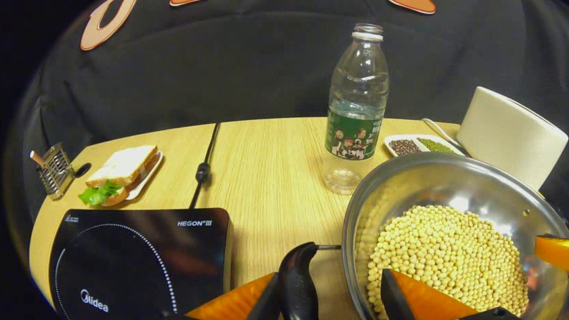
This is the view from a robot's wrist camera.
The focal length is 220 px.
Pixel (x=349, y=20) is farther from the camera than pixel (x=142, y=172) by 9.2 cm.
The estimated depth of pixel (x=487, y=115) from the camera is 26.2 cm.
Pixel (x=204, y=247) sits 15.5 cm from the camera.
